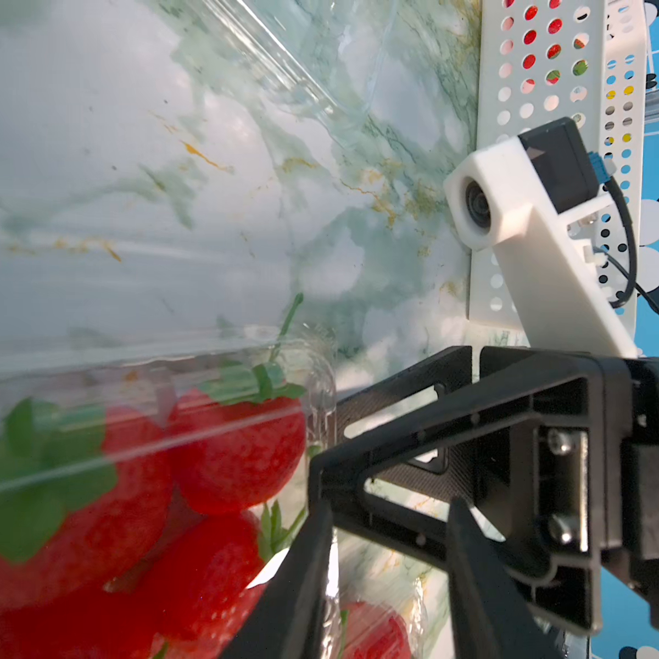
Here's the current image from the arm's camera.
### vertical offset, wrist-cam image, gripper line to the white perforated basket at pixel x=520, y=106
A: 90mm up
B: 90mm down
A

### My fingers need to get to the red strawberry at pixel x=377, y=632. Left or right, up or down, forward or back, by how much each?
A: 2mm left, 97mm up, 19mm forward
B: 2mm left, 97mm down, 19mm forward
B

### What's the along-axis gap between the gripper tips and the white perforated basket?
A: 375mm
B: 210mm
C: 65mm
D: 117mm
B

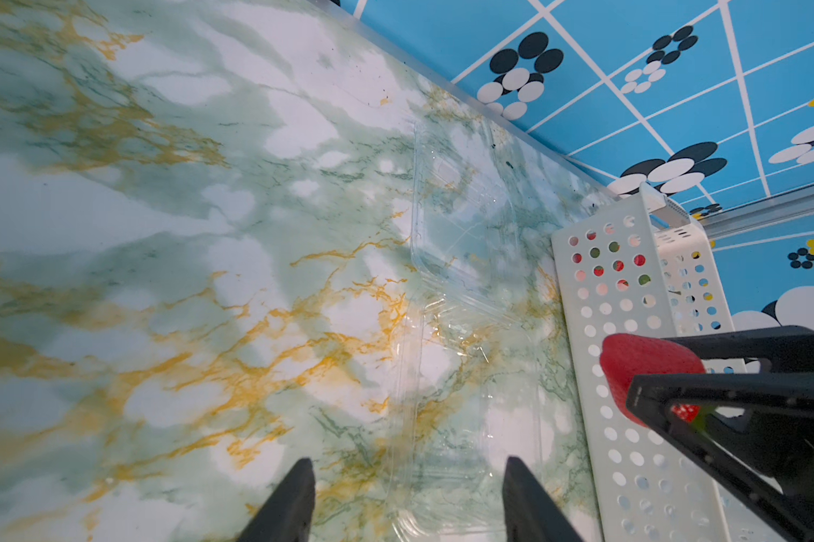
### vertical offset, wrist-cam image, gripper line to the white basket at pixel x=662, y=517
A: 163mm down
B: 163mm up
A

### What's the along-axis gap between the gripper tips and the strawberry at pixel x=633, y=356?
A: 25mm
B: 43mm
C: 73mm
C

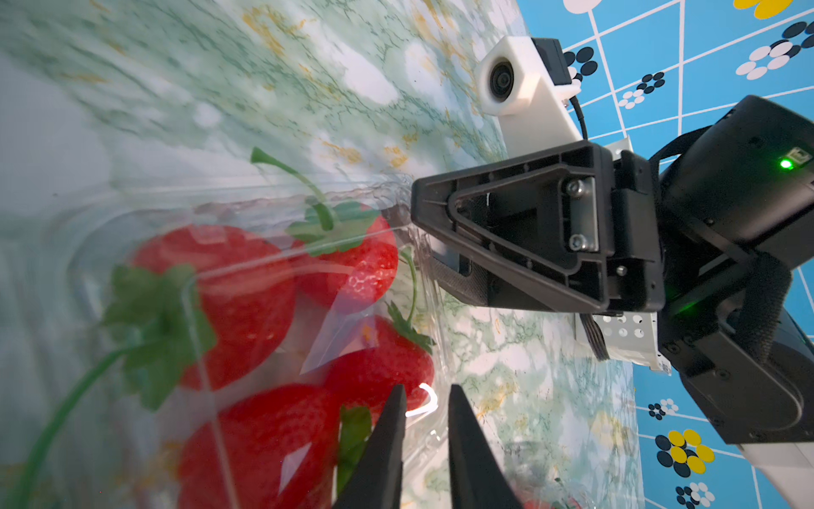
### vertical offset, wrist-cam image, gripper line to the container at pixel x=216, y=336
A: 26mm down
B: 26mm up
B

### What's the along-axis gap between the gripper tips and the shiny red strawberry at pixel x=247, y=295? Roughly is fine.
10mm.

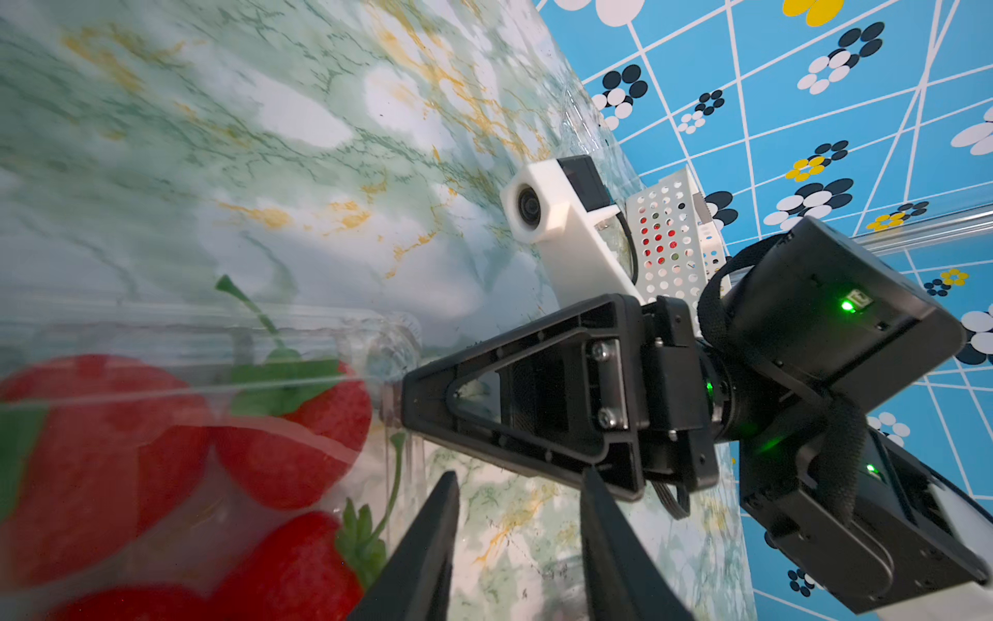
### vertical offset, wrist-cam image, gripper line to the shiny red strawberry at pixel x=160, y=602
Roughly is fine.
11mm down.

